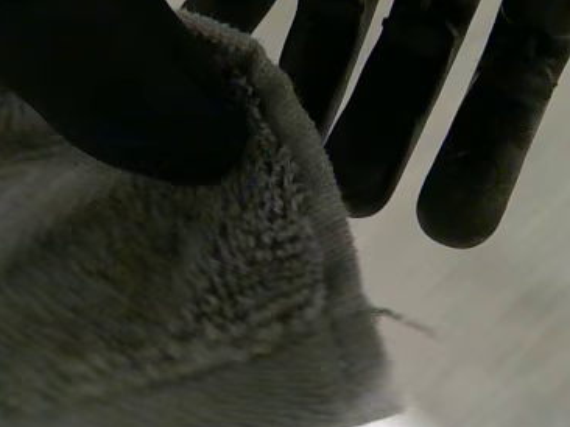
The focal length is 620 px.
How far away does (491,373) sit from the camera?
1.766ft

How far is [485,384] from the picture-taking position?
1.776 feet

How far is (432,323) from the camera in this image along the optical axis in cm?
55.4

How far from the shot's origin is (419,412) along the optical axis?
1.856ft

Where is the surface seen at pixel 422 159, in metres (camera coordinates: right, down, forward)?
(0.119, -0.046, 0.539)

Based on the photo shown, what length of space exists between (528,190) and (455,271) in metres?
0.092

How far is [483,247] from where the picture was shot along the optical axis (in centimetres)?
52.9

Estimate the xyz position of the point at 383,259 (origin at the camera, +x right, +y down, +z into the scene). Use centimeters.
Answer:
(9.0, 4.2, 56.3)

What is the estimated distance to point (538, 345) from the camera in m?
0.521

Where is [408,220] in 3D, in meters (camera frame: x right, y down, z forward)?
(0.110, 0.007, 0.551)

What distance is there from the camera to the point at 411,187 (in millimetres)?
546

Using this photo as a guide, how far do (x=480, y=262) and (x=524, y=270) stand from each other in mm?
35

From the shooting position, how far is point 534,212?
510 millimetres

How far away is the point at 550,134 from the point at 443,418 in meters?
0.266

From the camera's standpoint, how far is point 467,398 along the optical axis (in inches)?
21.59
